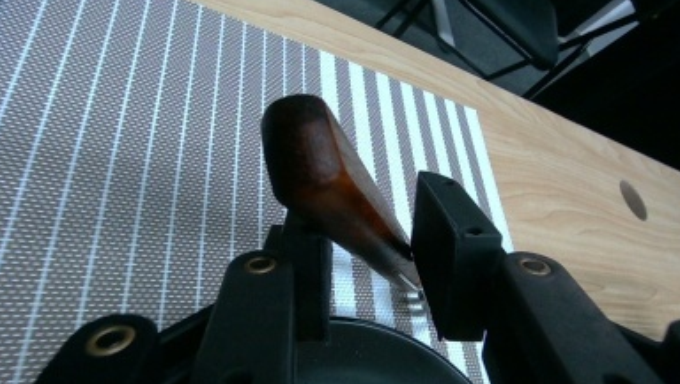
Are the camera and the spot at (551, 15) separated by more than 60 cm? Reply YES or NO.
YES
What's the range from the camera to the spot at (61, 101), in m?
0.157 m.
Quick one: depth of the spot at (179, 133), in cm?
The camera is 17.8 cm from the spot at (179, 133).
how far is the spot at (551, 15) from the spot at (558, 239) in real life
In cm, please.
About 107.9 cm apart.
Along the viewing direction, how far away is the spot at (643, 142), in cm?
About 128.6 cm.
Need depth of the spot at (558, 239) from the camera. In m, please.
0.310 m.
